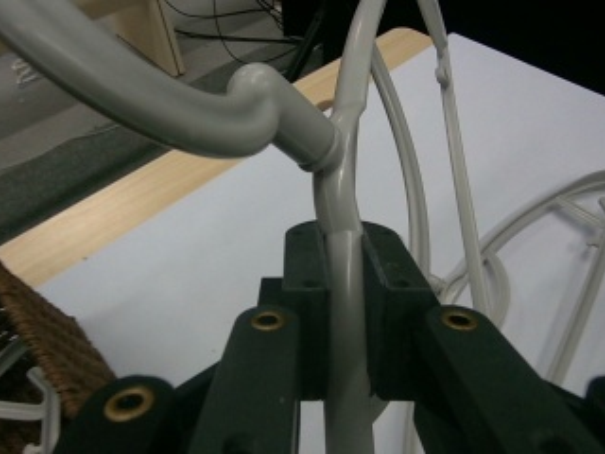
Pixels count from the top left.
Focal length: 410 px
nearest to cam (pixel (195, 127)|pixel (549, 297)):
pixel (195, 127)
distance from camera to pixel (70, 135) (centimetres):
152.3
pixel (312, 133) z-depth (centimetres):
8.6
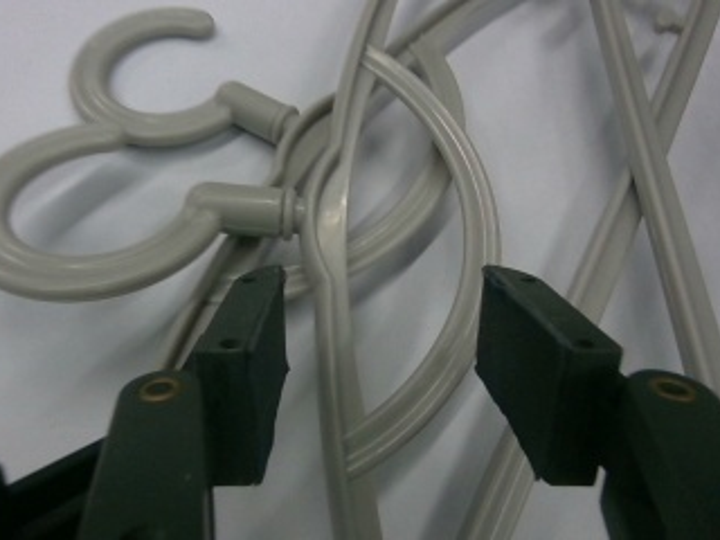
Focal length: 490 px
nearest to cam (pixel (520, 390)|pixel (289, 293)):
pixel (520, 390)
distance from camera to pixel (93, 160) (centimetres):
15.2
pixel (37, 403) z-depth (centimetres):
12.1
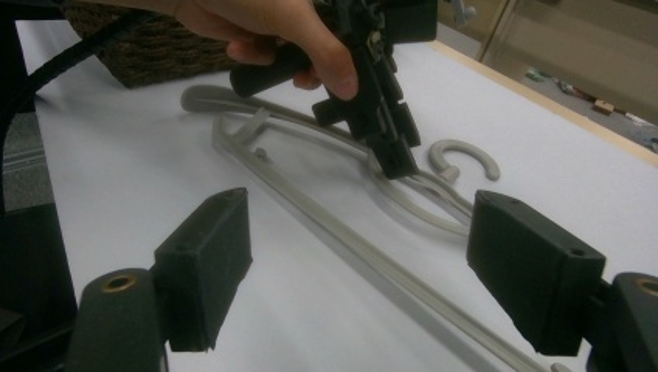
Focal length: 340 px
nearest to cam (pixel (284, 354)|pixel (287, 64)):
pixel (284, 354)
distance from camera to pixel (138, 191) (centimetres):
22.7
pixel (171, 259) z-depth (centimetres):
6.6
